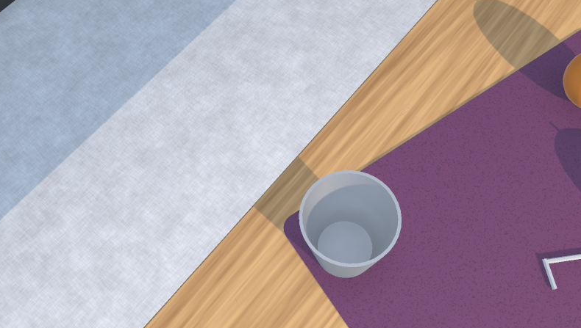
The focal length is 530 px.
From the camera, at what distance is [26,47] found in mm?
1556

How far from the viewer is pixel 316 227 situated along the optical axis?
54.1cm

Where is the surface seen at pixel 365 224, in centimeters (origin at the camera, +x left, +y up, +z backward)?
(-7.8, -6.3, -55.7)

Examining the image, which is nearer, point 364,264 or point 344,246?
point 364,264

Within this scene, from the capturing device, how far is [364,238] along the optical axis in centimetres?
56.2

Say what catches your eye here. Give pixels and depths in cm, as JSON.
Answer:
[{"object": "cup", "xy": [349, 221], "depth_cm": 57.0}]

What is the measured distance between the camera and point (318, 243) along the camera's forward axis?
0.561 m

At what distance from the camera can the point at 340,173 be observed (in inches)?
19.24

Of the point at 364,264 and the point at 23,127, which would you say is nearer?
the point at 364,264

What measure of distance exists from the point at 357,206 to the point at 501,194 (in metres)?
0.166

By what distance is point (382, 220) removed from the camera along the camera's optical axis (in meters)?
0.513

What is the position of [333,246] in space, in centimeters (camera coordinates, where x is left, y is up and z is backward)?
(-4.5, -8.6, -56.0)

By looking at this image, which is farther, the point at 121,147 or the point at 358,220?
the point at 121,147

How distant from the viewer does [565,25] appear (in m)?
0.670

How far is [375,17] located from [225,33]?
1.429 feet

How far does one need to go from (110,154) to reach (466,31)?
3.312 ft

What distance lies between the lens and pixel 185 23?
1564 millimetres

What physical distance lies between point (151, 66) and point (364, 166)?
1.059 metres
